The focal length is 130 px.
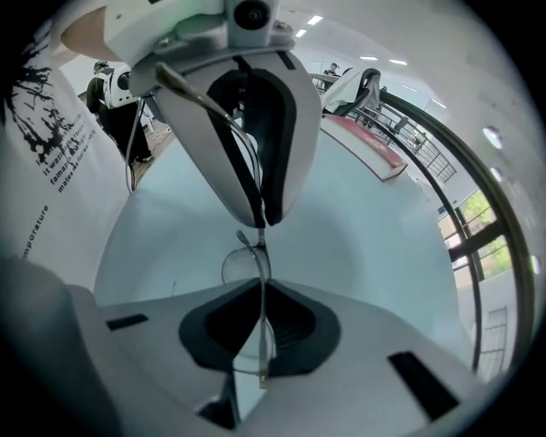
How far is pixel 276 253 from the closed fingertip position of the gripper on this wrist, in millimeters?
50

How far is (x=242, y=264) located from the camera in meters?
0.14

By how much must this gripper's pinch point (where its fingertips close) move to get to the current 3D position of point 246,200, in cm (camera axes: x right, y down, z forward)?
(-0.9, -6.6, -1.0)

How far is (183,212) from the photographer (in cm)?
16.5

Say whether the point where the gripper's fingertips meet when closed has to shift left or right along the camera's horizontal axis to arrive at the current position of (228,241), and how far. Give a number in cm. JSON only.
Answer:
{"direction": "left", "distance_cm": 4.2}

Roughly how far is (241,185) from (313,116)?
0.274 feet

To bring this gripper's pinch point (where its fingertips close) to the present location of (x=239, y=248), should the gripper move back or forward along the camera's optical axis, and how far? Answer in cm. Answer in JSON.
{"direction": "forward", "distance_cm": 4.3}

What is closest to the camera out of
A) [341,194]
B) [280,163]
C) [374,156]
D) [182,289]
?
[280,163]

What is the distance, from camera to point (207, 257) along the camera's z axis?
0.14 m

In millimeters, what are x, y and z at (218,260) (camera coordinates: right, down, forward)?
(-57, 51, 139)

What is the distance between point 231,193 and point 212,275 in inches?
3.80

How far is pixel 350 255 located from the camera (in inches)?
6.24

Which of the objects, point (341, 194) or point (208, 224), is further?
point (341, 194)

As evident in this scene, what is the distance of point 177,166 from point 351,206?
336mm

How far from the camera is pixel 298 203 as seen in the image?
0.20 meters

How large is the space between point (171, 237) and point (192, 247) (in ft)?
0.11

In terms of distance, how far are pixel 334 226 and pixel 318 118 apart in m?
0.15

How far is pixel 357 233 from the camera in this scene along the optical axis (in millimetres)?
178

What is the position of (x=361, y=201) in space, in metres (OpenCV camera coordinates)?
(0.180, -0.031, 0.216)

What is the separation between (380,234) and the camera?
18.2 cm

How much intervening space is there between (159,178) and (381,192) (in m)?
0.47

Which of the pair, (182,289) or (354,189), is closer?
(182,289)

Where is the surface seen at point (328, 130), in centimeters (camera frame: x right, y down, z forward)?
(19.7, -28.5, 35.3)

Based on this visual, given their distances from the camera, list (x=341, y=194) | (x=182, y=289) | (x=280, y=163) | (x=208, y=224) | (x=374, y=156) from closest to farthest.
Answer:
(x=280, y=163) < (x=182, y=289) < (x=208, y=224) < (x=341, y=194) < (x=374, y=156)

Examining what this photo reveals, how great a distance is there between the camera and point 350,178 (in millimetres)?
247

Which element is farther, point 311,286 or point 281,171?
point 311,286

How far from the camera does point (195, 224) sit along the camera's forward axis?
0.16 m
